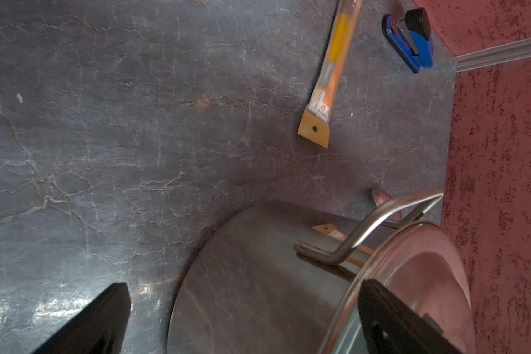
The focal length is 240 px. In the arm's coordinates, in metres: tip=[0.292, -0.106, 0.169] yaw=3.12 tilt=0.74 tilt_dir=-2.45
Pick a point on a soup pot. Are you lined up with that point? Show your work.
Soup pot: pixel (256, 296)
Going straight down, the gripper lands at: (149, 212)
Gap right in the image ≈ 0.053 m
Gap up in the image ≈ -0.047 m
Image right, in the arm's axes = (cos(yaw), sin(yaw)) = (cos(3.12), sin(3.12)) = (-1.000, 0.022)
Image up, in the arm's axes = (-sin(yaw), cos(yaw)) = (-0.022, -1.000)
Move = gap right * image right + gap up * image up = 0.053 * (-1.000, 0.022) + (-0.047) * (-0.022, -1.000) = (-0.052, 0.048) m
Goal = tip + move = (0.292, -0.106) + (-0.052, 0.048) = (0.240, -0.058) m
Distance to move = sqrt((-0.052)^2 + 0.048^2) = 0.071 m
Lined up (within 0.02 m)? 0.071 >= 0.02, so no
